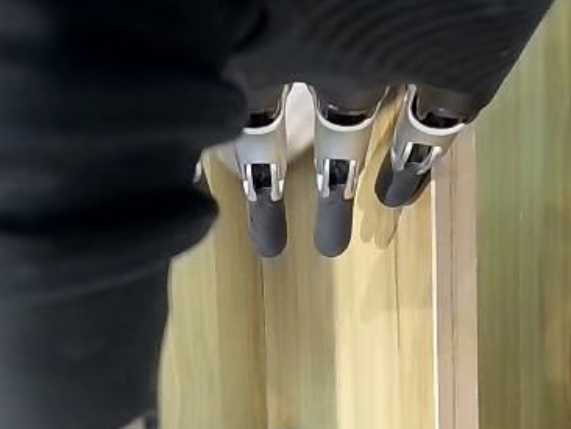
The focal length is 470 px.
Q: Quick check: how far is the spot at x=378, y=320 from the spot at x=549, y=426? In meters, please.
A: 0.159 m.
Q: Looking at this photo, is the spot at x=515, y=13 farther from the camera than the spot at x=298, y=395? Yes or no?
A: No.
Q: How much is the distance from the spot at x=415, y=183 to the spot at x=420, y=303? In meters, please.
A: 0.037 m.
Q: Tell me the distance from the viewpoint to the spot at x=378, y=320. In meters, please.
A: 0.169 m.
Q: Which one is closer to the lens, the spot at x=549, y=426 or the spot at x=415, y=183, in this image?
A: The spot at x=415, y=183.
